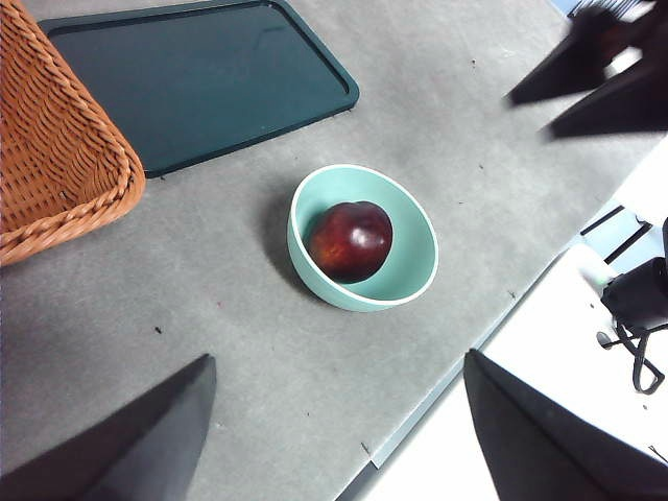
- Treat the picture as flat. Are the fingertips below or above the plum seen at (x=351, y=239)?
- In the picture, the fingertips are below the plum seen at (x=351, y=239).
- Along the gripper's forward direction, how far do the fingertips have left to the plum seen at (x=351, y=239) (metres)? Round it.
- 0.22 metres.
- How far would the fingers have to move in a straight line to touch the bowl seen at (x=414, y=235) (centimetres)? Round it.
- Distance is 27 centimetres.
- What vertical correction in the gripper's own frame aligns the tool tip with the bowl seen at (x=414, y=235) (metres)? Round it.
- Move 0.05 metres down.
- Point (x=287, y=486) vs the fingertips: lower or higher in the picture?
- Point (x=287, y=486) is lower in the picture.
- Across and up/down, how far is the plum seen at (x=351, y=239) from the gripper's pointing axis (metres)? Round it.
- Move the gripper 0.01 metres right and 0.04 metres down.
